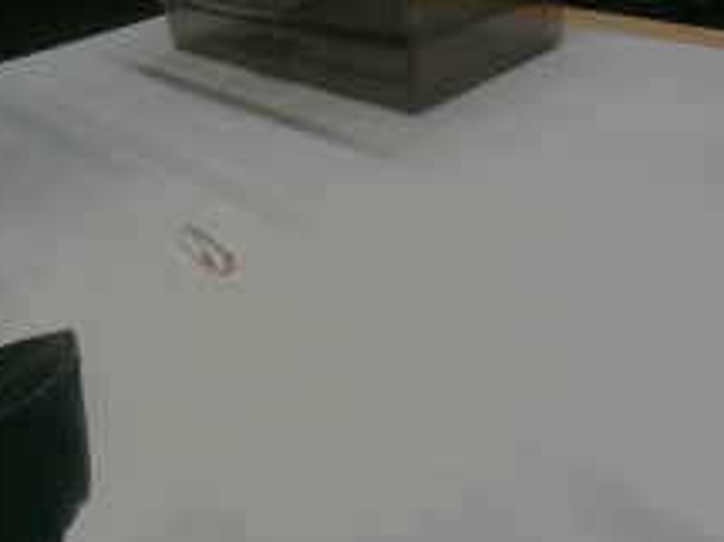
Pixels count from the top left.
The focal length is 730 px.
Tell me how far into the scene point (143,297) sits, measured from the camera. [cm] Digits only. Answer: 26.7
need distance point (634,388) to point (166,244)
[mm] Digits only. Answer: 187
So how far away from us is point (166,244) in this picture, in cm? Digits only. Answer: 29.8
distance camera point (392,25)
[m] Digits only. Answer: 0.366
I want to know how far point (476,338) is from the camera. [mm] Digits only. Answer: 229
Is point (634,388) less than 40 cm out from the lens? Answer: Yes.
